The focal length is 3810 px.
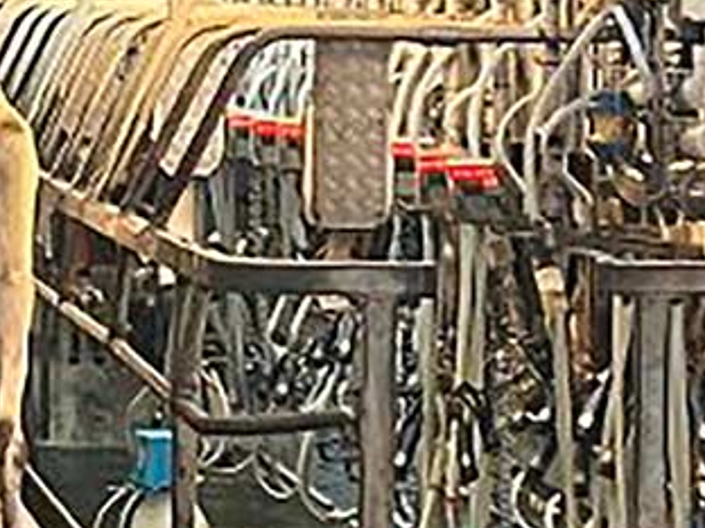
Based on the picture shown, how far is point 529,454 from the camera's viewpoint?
9854 millimetres

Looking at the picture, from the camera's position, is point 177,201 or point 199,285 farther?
point 177,201

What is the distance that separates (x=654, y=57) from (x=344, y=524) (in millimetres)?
4865

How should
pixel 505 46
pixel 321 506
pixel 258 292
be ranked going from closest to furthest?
pixel 258 292 → pixel 505 46 → pixel 321 506

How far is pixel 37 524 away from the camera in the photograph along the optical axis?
404 inches

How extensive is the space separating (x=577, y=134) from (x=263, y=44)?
2.24 ft

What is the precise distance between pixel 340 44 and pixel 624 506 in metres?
1.11

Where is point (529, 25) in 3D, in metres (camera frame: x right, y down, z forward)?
(0.39, -0.53, 8.46)

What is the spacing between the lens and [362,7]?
12.2 meters

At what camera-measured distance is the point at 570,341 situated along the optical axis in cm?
854

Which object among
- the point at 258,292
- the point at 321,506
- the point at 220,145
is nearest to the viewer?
the point at 258,292

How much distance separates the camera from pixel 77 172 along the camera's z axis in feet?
35.3

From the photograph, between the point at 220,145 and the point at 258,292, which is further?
the point at 220,145

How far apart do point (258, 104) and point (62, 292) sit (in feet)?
4.02

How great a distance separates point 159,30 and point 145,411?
274 cm

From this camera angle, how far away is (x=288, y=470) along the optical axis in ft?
42.7

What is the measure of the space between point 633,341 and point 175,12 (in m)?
3.51

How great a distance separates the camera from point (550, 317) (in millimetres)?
8717

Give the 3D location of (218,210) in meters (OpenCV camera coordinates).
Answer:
(-0.45, -0.18, 12.84)

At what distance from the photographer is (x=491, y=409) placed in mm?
9084

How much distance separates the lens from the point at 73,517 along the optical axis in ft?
35.5

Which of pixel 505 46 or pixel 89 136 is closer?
pixel 505 46

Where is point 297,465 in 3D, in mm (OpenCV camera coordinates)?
(-184, 675, 12754)
